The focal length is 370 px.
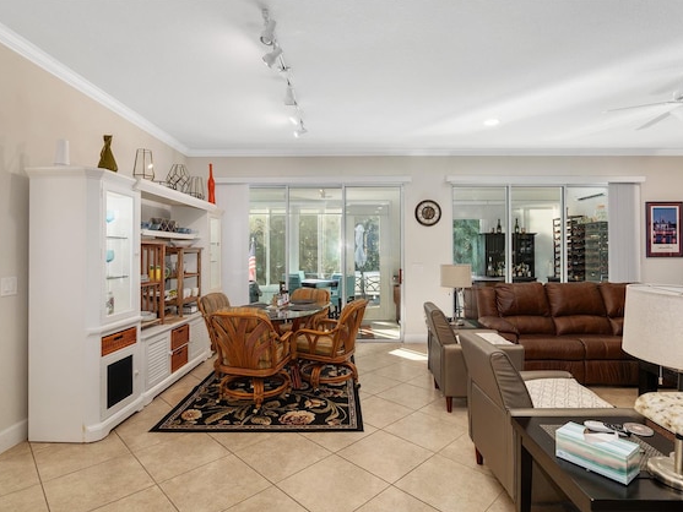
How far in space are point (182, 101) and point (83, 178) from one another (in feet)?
4.64

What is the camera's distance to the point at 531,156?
215 inches

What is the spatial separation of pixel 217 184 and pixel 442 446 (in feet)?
14.8

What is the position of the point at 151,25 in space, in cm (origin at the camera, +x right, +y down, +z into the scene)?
(-124, -151, 243)

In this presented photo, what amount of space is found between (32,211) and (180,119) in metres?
2.00

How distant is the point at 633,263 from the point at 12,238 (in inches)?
279

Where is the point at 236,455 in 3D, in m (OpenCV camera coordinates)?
(-0.71, 1.34, 2.51)

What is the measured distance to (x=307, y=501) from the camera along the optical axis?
2.04 metres

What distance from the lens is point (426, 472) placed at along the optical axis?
7.54 ft

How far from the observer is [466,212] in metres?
5.61

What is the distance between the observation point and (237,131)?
461 centimetres

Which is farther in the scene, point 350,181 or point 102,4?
point 350,181

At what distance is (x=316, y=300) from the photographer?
452 cm

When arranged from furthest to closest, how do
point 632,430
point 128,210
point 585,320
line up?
point 585,320
point 128,210
point 632,430

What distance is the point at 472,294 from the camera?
14.4 ft

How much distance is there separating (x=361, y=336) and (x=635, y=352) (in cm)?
458

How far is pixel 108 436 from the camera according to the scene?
2772 mm

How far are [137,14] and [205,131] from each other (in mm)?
2353

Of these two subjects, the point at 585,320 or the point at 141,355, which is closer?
the point at 141,355

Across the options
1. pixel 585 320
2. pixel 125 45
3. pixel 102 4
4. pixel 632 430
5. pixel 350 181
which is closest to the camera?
pixel 632 430

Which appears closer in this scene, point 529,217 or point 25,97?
point 25,97

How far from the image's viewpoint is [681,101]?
3136 mm

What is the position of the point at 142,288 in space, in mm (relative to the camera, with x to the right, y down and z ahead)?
(-1990, 324, 3745)
